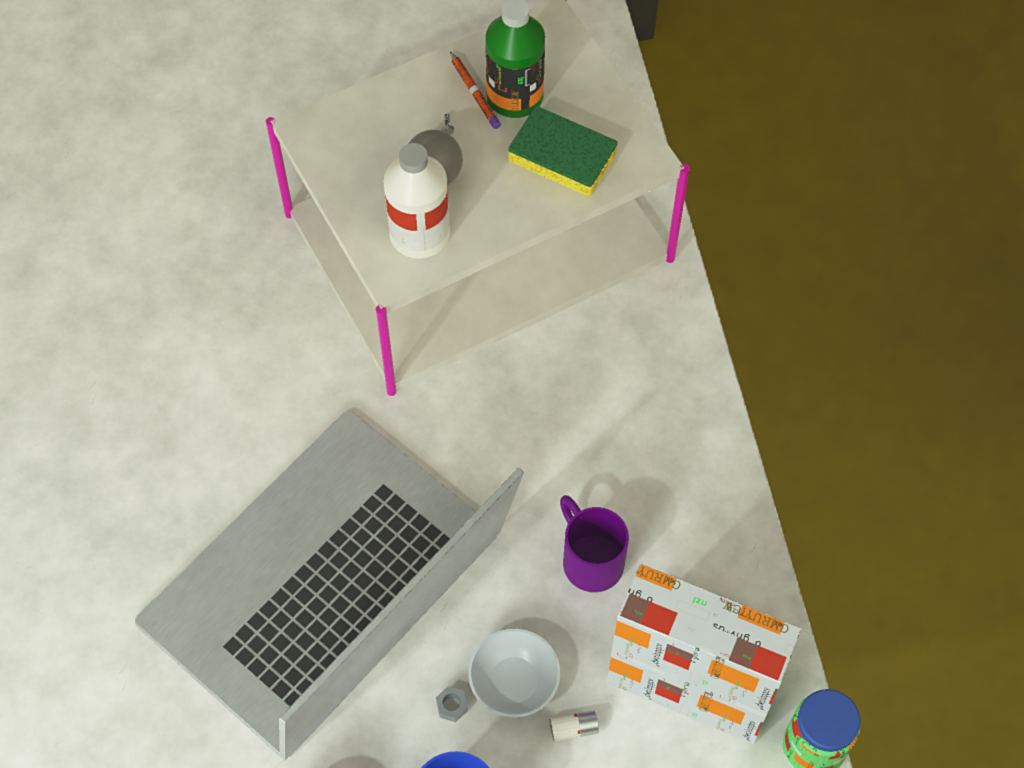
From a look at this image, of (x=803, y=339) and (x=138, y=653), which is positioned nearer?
(x=138, y=653)

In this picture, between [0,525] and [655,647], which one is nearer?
[655,647]

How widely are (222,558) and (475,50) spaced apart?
2.201 ft

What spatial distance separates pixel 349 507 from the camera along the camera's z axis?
2.034 meters

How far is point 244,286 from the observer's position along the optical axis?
218.3 centimetres

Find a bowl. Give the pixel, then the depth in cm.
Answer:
[514, 673], 195.1 cm

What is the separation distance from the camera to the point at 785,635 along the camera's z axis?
1746 mm

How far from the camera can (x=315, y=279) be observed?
2188 mm

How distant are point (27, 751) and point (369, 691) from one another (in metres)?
0.377

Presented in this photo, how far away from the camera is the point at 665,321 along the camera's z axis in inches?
85.10

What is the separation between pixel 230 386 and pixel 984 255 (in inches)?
62.84

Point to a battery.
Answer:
(574, 725)

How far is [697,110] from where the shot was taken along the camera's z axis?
10.829ft

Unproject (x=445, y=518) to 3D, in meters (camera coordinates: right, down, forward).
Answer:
(-0.077, 0.155, 2.028)

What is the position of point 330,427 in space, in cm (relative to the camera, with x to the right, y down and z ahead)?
(-21.5, 5.2, 208.1)

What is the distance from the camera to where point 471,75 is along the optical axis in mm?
2083

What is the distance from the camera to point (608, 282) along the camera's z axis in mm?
2169

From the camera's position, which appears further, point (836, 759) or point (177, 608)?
point (177, 608)

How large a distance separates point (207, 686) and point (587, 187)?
700 mm
